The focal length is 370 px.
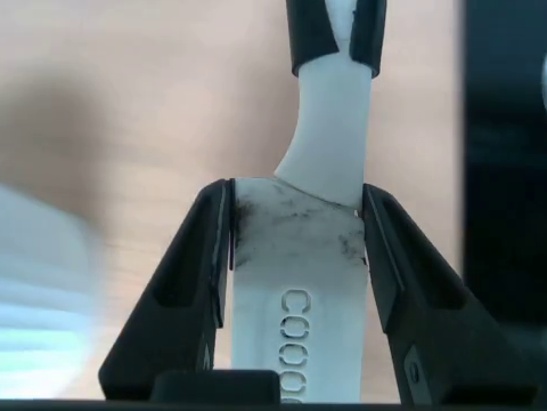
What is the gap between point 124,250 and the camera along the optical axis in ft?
1.128

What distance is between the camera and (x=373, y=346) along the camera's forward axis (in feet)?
0.936

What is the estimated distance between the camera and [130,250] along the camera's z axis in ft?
1.132

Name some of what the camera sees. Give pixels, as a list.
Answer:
- white knife (303,247)

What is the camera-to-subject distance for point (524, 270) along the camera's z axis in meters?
0.304

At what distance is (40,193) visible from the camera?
0.377 metres

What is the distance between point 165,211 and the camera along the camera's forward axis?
33.7 centimetres
